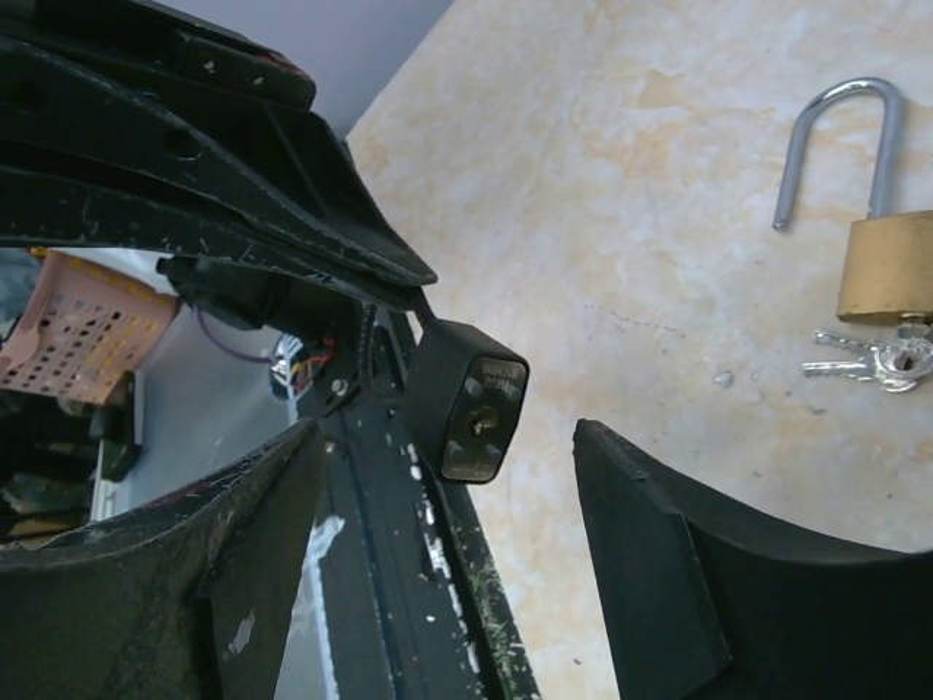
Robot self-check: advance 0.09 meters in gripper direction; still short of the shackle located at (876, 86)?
yes
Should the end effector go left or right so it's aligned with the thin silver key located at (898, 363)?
right
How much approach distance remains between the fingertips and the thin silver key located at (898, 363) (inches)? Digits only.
2.4
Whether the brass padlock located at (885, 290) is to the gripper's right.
yes
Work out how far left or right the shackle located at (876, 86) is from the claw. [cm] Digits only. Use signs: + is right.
19.7
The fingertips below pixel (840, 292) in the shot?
yes
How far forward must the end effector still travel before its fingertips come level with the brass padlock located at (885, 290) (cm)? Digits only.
8.5
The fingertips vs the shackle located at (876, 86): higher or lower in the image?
lower
